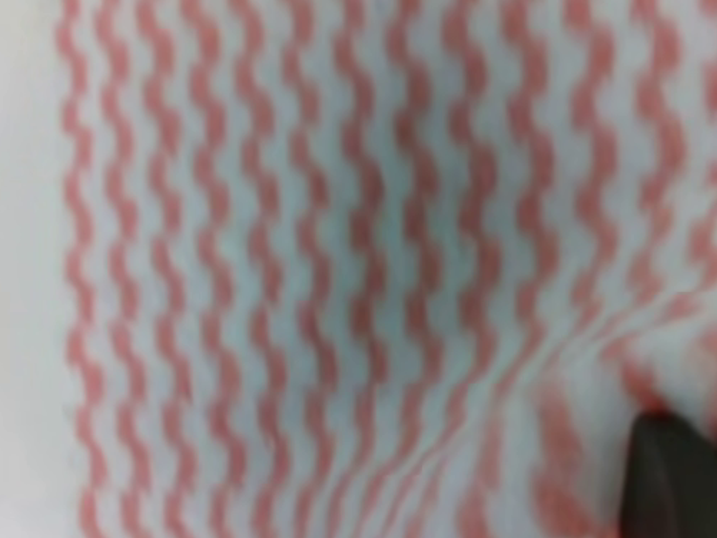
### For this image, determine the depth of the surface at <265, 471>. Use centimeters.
18.5 cm

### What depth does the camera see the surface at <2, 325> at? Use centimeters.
20.9 cm

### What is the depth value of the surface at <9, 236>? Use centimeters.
21.0 cm

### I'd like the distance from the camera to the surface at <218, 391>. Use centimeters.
19.0 cm

